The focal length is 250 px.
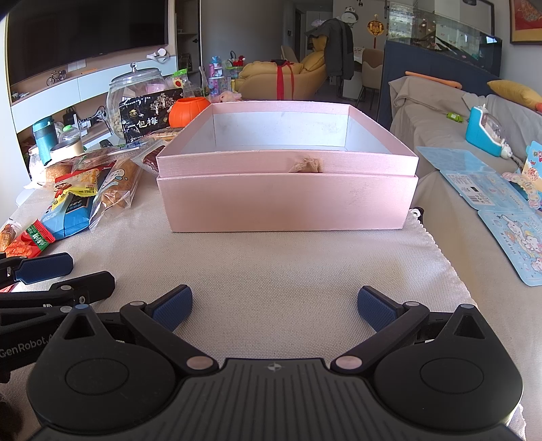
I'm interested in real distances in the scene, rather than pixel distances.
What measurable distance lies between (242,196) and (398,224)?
0.130m

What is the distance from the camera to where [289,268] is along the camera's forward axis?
0.169m

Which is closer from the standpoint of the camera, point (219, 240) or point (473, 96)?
point (219, 240)

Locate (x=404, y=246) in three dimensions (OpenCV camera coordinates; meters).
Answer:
(0.103, 0.015, 0.182)

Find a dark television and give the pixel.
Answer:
[85, 37]

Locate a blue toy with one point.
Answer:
(484, 131)

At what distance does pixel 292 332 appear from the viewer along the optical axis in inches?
5.17

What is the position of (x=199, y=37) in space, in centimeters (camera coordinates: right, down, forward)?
(-84.2, -212.8, 215.3)

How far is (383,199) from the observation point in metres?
0.180

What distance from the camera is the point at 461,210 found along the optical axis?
0.413 meters

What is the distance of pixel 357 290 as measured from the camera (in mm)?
153

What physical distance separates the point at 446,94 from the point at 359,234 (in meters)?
1.723

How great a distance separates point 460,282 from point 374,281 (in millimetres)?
71

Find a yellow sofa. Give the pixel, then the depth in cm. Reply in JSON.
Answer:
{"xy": [288, 80], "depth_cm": 165.8}

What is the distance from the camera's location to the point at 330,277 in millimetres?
162

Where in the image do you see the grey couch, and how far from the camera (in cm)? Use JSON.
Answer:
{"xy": [440, 112], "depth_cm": 123.1}

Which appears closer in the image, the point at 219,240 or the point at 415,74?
the point at 219,240

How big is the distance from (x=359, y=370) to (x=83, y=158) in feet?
1.184

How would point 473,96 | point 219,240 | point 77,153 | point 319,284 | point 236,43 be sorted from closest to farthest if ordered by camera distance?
point 319,284 → point 219,240 → point 77,153 → point 473,96 → point 236,43

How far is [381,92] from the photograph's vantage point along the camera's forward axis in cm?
160.5

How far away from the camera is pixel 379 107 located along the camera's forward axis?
168.3 cm
